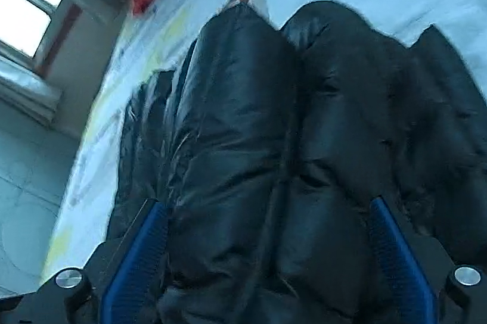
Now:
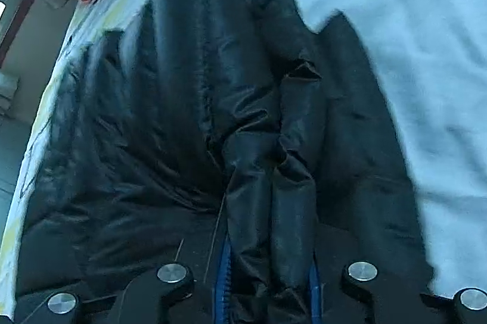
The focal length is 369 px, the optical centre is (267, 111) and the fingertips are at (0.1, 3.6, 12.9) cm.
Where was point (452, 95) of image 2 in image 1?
out of view
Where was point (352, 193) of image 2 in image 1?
[467, 180]
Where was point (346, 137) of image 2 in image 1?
[455, 134]
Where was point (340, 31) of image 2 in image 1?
[437, 44]
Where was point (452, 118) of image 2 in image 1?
out of view
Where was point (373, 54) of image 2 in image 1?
[471, 63]
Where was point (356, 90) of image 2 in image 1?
[459, 94]
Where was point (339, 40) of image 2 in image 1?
[438, 52]
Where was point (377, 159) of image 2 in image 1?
[485, 150]
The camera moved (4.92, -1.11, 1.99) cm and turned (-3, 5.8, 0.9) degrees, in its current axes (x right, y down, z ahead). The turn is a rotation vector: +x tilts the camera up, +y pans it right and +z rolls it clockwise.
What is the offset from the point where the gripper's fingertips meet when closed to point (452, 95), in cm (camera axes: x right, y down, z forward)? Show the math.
In image 1: out of view, so can't triangulate
Depth ≈ 14.5 cm
Right of the camera ≈ 8.0 cm
Down from the camera ≈ -0.7 cm
From the fingertips = (right, down, depth) - fingertips = (8.0, -0.7, 14.5) - (0.1, 3.6, 12.9) = (7.9, -4.3, 1.6) cm
Between the fingers? no
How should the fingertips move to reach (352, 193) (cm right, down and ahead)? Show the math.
In image 1: (467, 180)
Lens distortion: too large to triangulate
Depth ≈ 13.5 cm
Right of the camera = (x - centre x) × depth / focal length = (352 - 267) × 13.5 / 369 = 3.1 cm
Down from the camera = (y - centre y) × depth / focal length = (193 - 111) × 13.5 / 369 = 3.0 cm
From the fingertips = (right, down, depth) - fingertips = (3.1, 3.0, 13.5) - (0.1, 3.6, 12.9) = (3.0, -0.6, 0.6) cm
Between the fingers? maybe
